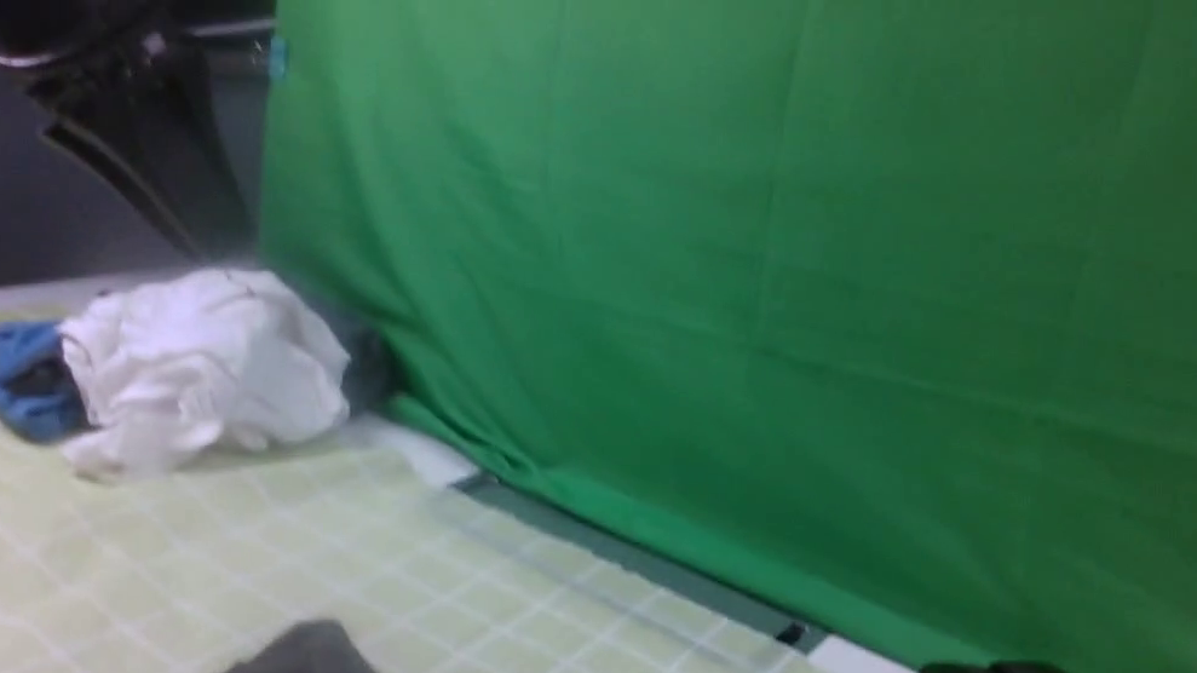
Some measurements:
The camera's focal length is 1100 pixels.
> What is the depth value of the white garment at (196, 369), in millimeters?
Estimated at 771 mm.
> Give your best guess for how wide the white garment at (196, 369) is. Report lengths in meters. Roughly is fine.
0.19 m, roughly.
